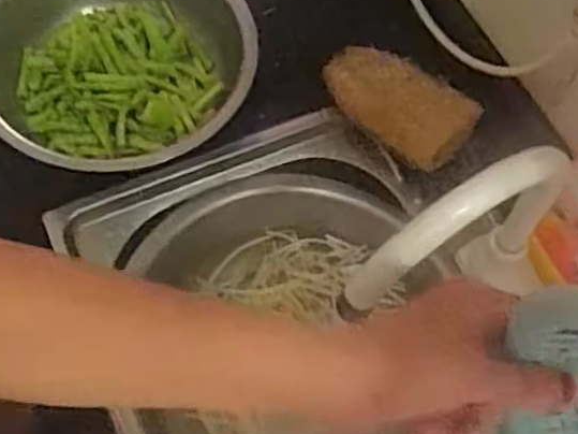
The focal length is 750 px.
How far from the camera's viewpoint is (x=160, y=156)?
2.192ft

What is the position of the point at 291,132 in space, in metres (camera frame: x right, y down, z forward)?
(0.002, -0.086, 0.762)

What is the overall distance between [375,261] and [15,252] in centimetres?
20.5

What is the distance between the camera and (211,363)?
1.187ft

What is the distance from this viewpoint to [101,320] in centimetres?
36.1

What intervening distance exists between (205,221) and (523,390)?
0.432 m

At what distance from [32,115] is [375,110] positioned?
33.7 cm

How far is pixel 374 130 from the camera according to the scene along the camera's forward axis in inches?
28.19

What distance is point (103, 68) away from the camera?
2.413 ft

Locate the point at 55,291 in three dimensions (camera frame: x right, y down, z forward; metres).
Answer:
(-0.114, 0.036, 0.358)

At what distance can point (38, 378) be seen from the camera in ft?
1.232

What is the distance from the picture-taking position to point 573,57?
684 mm

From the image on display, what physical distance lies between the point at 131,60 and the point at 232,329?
454 mm

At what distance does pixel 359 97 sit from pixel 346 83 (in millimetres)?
21

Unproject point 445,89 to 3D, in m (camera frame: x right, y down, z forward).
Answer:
(0.147, -0.120, 0.710)

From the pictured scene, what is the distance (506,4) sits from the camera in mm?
1108

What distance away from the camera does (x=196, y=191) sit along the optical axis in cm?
74.0

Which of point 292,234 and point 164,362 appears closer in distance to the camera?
point 164,362

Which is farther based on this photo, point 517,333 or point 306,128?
point 306,128

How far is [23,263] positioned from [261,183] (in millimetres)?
392

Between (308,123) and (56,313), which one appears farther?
(308,123)
